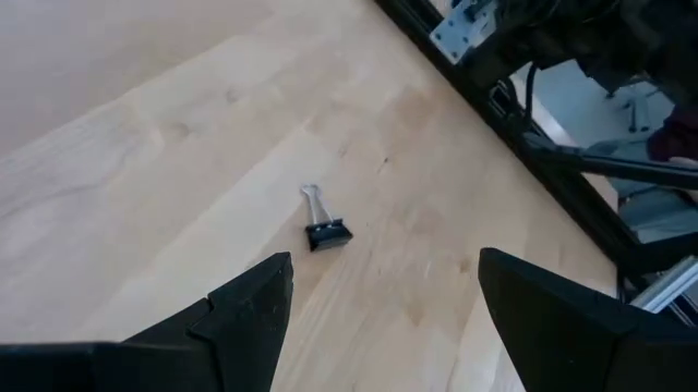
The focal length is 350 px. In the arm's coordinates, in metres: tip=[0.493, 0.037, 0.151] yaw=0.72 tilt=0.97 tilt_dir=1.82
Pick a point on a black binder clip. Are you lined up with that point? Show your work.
Black binder clip: pixel (328, 233)
Spot straight below the gripper: (237, 320)
Error right in the picture ≈ 0.058 m
Error up in the picture ≈ 0.068 m
Picture right, in the arm's axes = (cos(yaw), sin(yaw)) = (cos(0.72), sin(0.72)) = (0.752, 0.659)
Picture up, in the arm's axes = (-sin(yaw), cos(yaw)) = (-0.659, 0.752)
Move = error right · picture right + error up · picture up = 0.058 · (0.752, 0.659) + 0.068 · (-0.659, 0.752) = (-0.001, 0.089) m
Goal = tip + move = (0.493, 0.037) + (-0.001, 0.089) = (0.492, 0.126) m
Length of the move = √((-0.001)² + 0.089²) = 0.089 m
Lined up (within 0.02 m)? 0.089 ≥ 0.02, so no
